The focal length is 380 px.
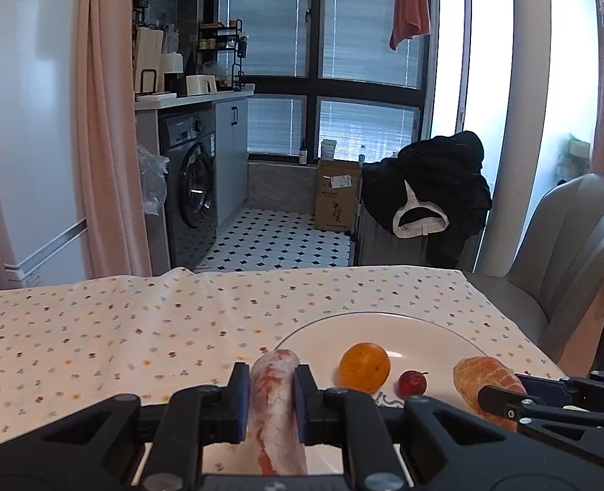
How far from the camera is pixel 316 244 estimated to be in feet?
7.633

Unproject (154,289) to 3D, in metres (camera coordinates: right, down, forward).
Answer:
(-0.171, 0.049, 0.410)

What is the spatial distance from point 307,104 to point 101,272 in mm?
2004

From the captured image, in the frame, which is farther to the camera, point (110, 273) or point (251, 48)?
point (251, 48)

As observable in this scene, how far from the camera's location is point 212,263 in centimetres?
200.8

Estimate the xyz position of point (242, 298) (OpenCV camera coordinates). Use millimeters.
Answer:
(-68, 60, 425)

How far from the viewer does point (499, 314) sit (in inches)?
16.81

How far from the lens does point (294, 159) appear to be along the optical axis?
2.740 meters

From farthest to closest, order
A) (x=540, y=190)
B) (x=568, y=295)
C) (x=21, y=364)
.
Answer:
(x=540, y=190) > (x=568, y=295) > (x=21, y=364)

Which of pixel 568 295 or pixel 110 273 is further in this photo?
pixel 110 273

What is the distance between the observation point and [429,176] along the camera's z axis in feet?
3.649

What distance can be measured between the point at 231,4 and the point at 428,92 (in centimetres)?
157.1

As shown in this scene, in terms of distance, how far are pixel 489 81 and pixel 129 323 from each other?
1649mm

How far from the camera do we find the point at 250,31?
2.451 metres

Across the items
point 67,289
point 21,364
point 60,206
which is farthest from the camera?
point 60,206

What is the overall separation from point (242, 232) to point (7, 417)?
2225 millimetres

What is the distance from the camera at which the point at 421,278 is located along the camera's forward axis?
0.501 m

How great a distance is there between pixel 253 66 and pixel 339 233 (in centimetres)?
137.7

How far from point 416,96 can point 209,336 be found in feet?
8.317

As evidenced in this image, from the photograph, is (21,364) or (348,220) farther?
(348,220)

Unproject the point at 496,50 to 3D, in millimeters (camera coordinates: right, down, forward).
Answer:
(820, -830, 1272)

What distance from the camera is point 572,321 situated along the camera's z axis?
2.592ft

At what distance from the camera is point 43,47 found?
2.320 feet
